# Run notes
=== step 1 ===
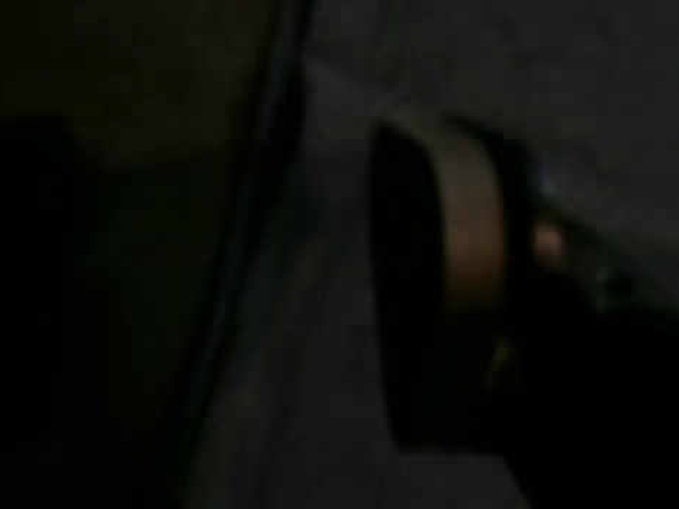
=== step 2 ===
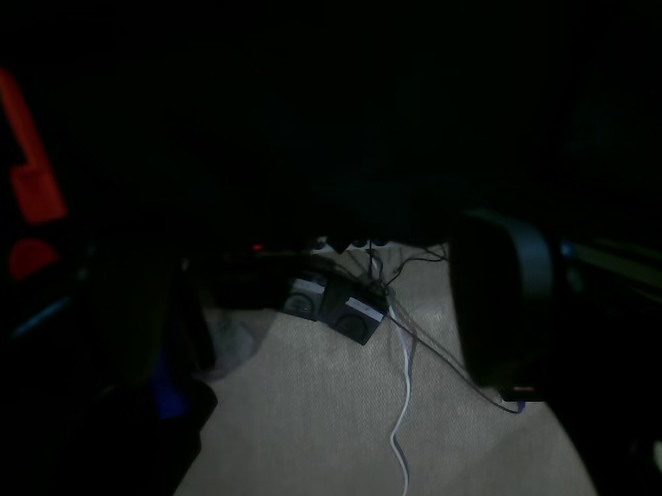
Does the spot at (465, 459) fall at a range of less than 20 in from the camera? No.
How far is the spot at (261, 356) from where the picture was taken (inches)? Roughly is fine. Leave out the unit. 38
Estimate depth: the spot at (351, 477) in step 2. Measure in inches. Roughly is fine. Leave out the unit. 39
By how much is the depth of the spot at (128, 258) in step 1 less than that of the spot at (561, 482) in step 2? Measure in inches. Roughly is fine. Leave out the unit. 33
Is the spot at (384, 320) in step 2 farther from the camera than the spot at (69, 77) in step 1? Yes.
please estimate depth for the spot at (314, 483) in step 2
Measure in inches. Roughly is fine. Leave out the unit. 40
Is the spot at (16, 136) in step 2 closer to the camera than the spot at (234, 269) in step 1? No.
